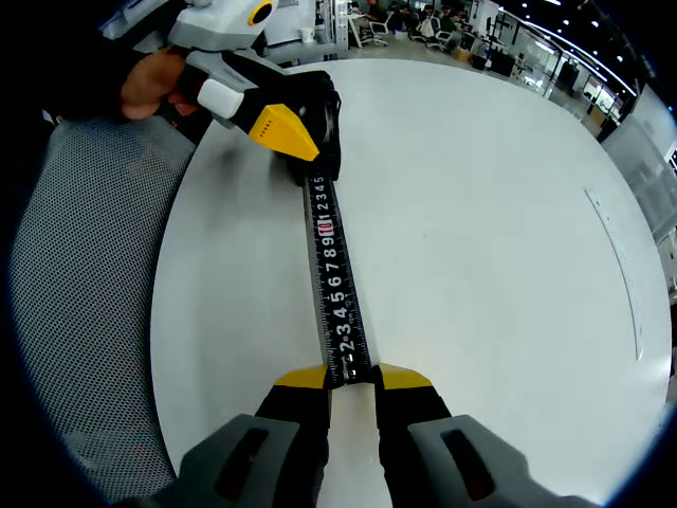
With the gripper opened to 0.01 meters, will the tape measure fit between the fingers? Answer yes or no.
=> no
Give me the depth of the tape measure.
=> 0.118 meters
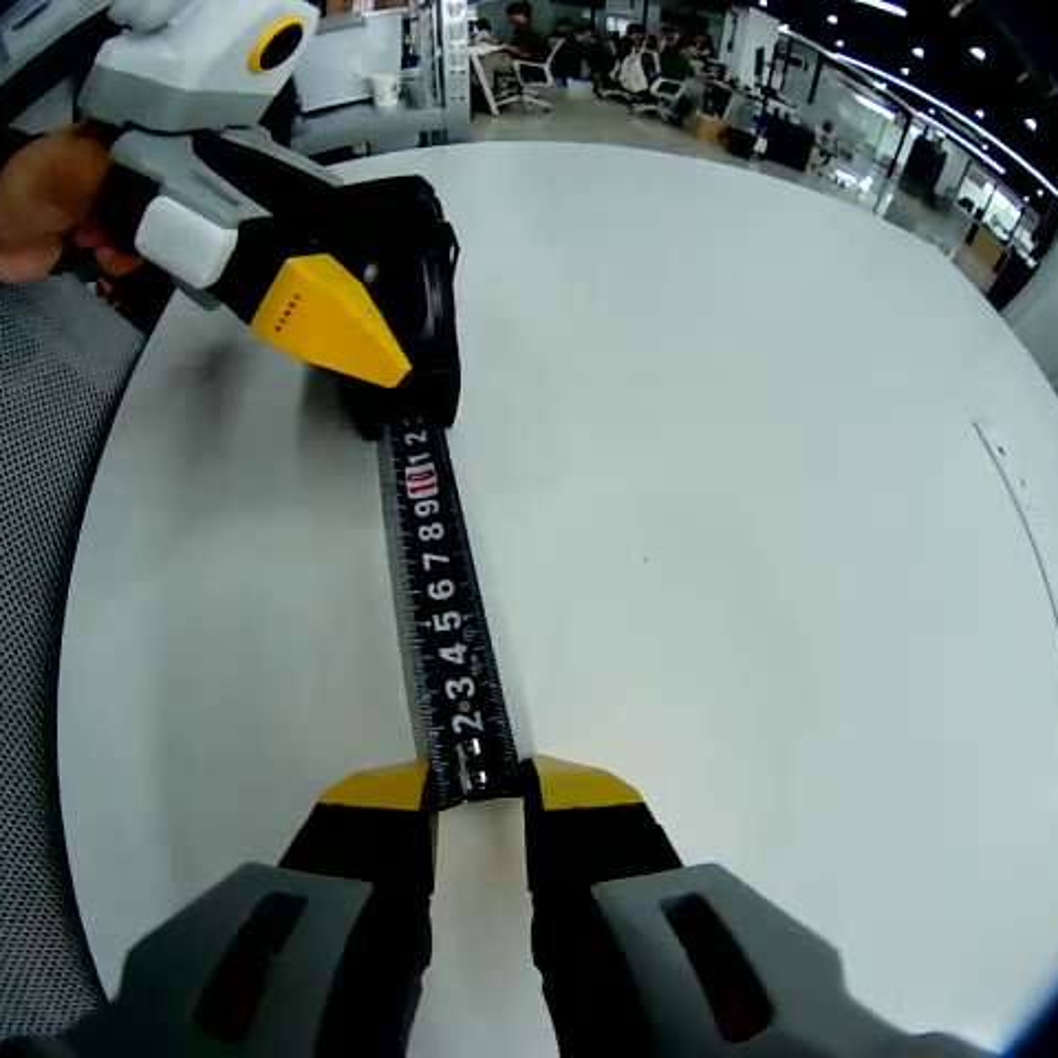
Give me the depth of the tape measure.
=> 0.120 meters
